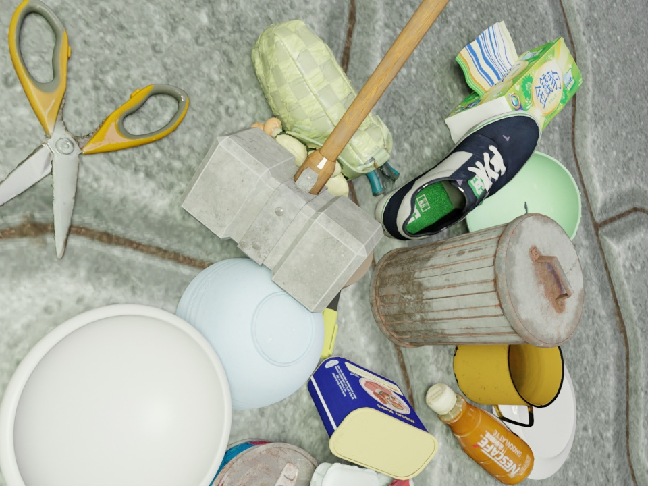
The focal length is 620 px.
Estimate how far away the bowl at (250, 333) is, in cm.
58.1
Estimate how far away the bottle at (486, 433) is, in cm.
74.0
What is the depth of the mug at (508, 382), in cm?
76.1
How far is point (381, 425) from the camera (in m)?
0.59
